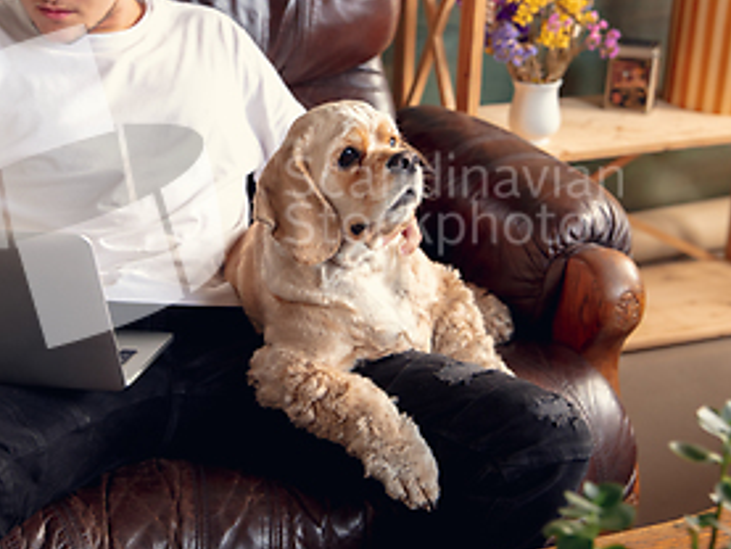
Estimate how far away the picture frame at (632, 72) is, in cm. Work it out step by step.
Opposite edges: (637, 39), (628, 109)
Actual size ≈ 18.4 cm
Size in the image = sqrt((637 - 628)^2 + (109 - 39)^2) = 71 px
Focal length ≈ 1020 px
Distance = focal length * actual size / size in the image = 1020 * 18.4 / 71 = 264.3 cm
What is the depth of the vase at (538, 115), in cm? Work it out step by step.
Opposite edges: (534, 82), (534, 143)
Actual size ≈ 14.4 cm
Size in the image = 143 - 82 = 61 px
Distance = focal length * actual size / size in the image = 1020 * 14.4 / 61 = 240.8 cm
